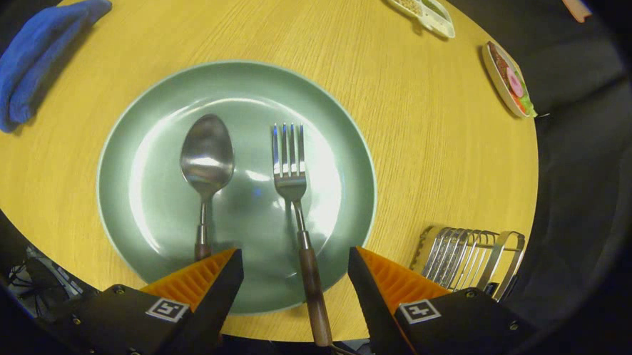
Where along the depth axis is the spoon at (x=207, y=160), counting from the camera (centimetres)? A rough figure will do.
14 centimetres

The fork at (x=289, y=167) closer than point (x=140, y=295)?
no

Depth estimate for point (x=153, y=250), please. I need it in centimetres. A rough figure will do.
13 centimetres

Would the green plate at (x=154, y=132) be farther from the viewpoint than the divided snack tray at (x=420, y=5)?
no

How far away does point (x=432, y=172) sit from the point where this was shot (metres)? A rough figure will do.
0.24 metres

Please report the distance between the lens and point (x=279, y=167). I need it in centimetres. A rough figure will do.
17 centimetres

